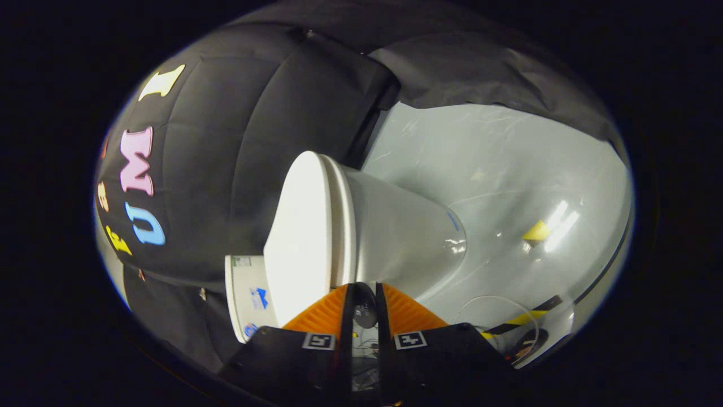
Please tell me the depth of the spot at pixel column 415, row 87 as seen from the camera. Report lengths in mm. 549
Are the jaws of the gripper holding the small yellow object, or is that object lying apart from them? Lying apart from them
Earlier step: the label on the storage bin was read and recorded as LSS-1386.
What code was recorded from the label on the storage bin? LSS-1386
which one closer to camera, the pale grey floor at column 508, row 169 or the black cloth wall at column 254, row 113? pale grey floor
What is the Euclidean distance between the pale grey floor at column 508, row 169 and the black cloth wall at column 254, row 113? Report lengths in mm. 796
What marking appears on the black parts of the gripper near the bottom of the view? Small square black-and-white markers
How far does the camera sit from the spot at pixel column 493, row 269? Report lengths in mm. 396
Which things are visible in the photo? The photo shows a gripper with orange parts, a large white tapered container, another white object with blue markings, black fabric, colourful letters, a small yellow object and a glossy pale grey surface.
